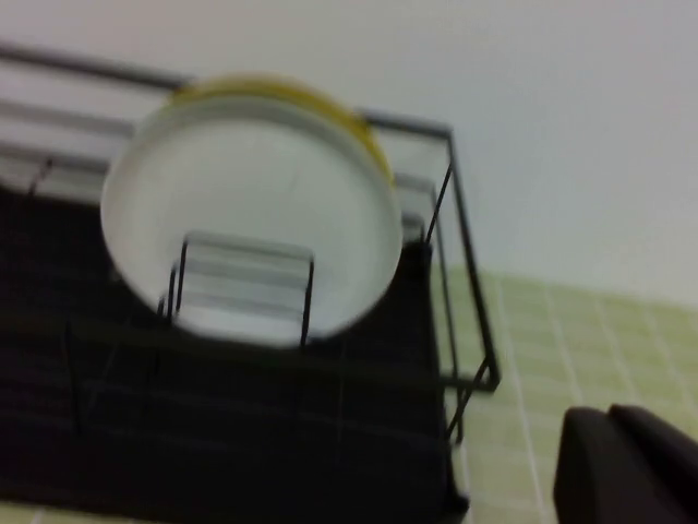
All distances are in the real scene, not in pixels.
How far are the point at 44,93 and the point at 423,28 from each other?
11.64 inches

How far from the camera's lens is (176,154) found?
39.2cm

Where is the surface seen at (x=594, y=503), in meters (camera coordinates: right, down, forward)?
(0.033, 0.030, 0.089)

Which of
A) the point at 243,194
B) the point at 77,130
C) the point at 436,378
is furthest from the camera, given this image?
the point at 77,130

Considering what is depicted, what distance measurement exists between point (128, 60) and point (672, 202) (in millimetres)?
445

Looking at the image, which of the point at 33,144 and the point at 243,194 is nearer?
the point at 243,194

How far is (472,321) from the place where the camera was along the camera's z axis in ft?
1.698

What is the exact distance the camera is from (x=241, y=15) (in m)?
0.469

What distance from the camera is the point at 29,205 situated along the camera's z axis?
1.664ft

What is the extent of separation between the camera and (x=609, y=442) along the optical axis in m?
0.100

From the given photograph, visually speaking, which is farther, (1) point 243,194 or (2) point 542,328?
(2) point 542,328

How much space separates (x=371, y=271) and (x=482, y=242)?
194 mm

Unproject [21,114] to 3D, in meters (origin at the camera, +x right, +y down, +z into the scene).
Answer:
(-0.260, -0.130, 0.533)

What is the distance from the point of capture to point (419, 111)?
509 mm

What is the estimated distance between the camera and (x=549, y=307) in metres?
0.567

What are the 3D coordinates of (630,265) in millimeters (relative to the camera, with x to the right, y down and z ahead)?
(252, -9, 593)

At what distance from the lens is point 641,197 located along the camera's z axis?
54.8 centimetres

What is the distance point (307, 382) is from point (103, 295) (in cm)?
15.3

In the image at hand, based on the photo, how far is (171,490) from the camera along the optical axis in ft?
1.171

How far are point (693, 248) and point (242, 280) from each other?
0.395 m

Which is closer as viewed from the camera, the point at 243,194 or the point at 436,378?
the point at 436,378

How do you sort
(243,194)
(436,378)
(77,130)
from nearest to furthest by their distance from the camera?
(436,378)
(243,194)
(77,130)

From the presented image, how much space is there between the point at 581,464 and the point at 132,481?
0.306 metres
